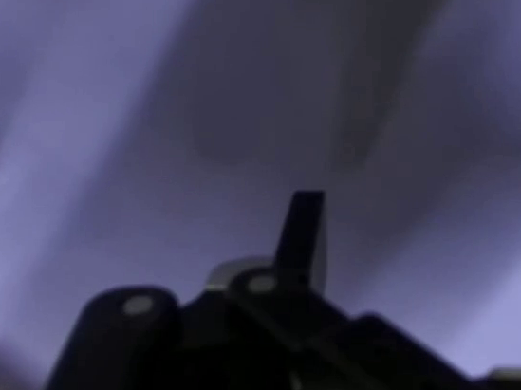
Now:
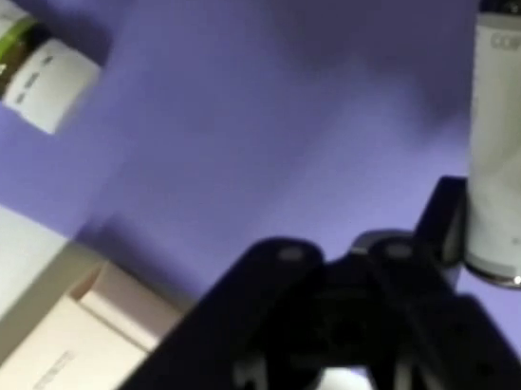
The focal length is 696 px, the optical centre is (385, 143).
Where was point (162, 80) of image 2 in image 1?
[52, 178]
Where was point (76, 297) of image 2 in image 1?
out of view
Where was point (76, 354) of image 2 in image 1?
out of view
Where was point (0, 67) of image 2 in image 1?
out of view
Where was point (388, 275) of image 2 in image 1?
on the gripper
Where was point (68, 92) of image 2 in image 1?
out of view
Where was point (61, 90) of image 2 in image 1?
out of view
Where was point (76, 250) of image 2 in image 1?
out of view
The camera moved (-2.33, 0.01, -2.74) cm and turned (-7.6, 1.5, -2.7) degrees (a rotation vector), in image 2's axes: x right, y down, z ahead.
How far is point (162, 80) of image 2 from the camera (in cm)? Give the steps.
In image 1: (52, 178)
Lens distortion: small
Corrected for the turn = (52, 178) rotated by (7.6, -1.5, 2.7) degrees = (29, 69)
Shift in x = 29 - 162 = -133 px
Pixels from centre = 29 - 385 = -356 px
Depth = (focal length * move right - pixels from centre * move ahead) / shift = (696 * (-2.33) - (-356) * (-2.74)) / (-133) = (-1621.68 - 975.44) / (-133) = -2597.12 / (-133) = 19.5 cm
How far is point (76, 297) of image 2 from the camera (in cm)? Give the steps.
In image 1: out of view, so can't triangulate
Depth by eye ~ 18.7 cm
